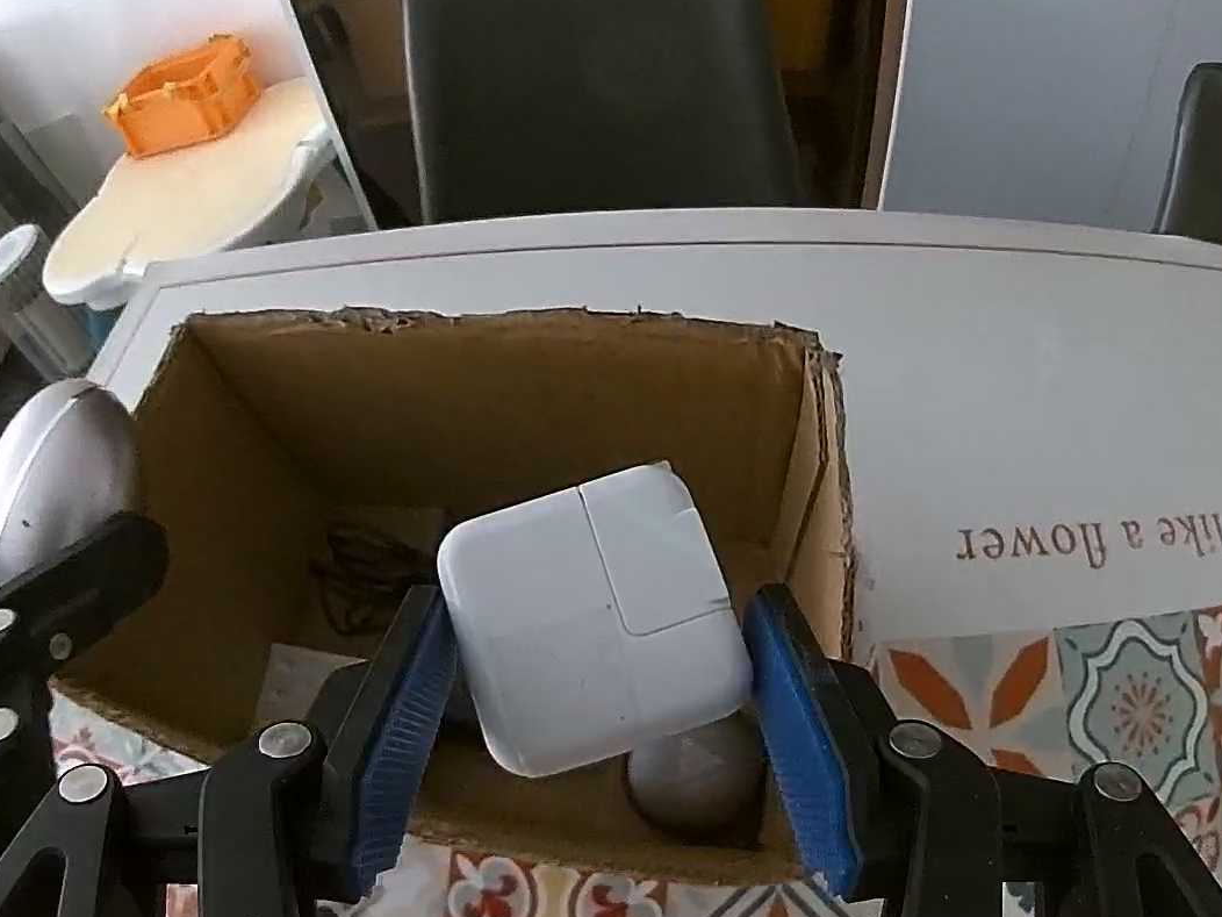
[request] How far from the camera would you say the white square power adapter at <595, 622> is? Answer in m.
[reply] Around 0.105 m.
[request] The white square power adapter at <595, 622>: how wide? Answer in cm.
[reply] Around 4.2 cm.
